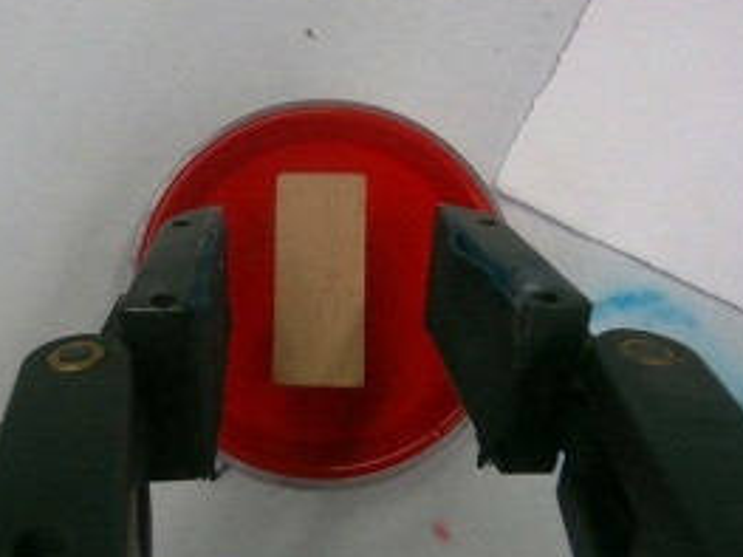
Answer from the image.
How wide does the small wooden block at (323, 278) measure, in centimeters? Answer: 1.4
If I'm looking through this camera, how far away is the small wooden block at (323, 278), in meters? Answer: 0.097
